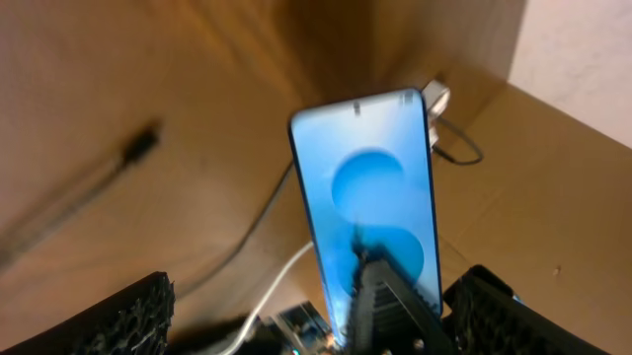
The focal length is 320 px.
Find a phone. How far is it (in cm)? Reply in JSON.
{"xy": [358, 138], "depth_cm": 16.8}
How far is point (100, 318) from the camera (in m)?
0.065
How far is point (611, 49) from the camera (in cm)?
49.0
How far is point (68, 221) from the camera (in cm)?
20.6
